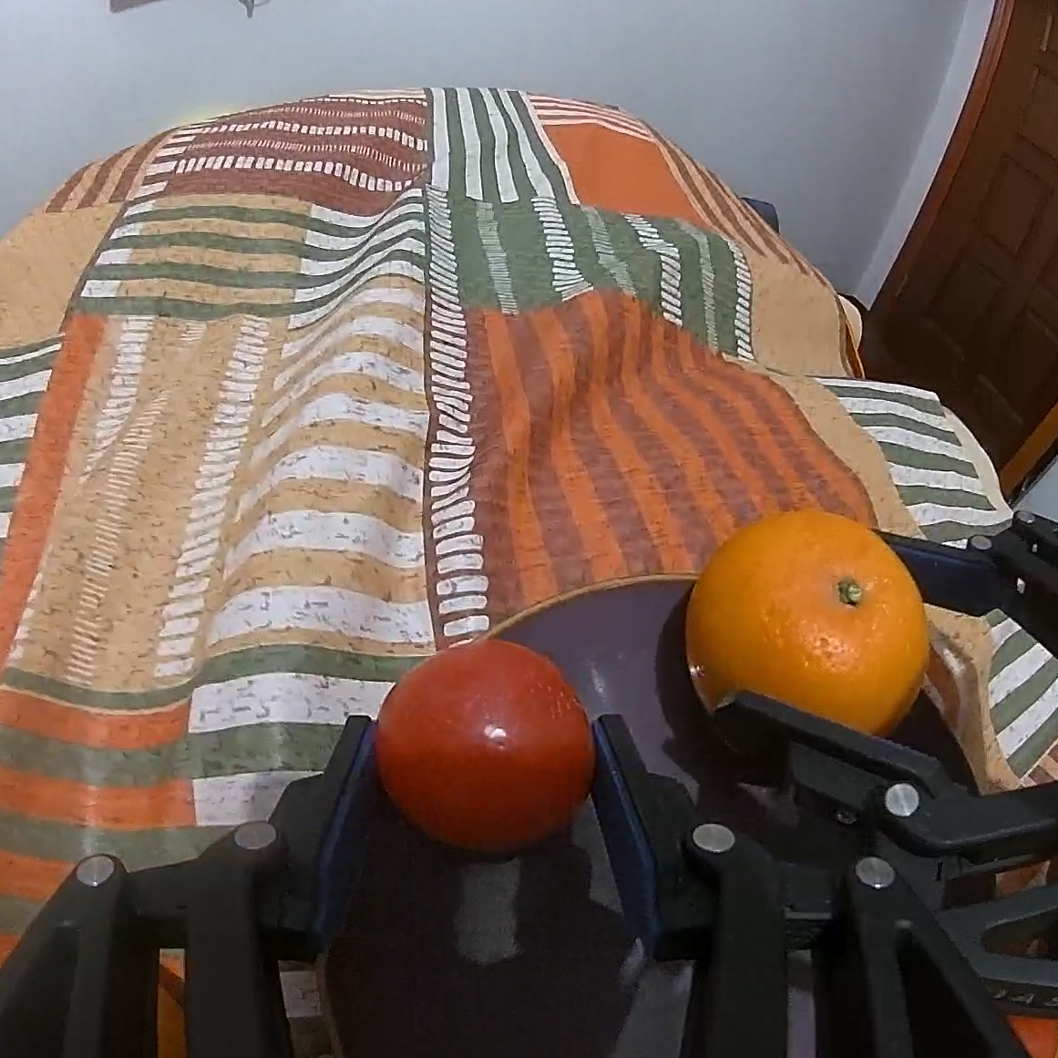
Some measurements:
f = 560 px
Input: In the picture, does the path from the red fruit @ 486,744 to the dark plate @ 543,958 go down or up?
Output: down
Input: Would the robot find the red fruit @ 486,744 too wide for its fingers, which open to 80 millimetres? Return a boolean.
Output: false
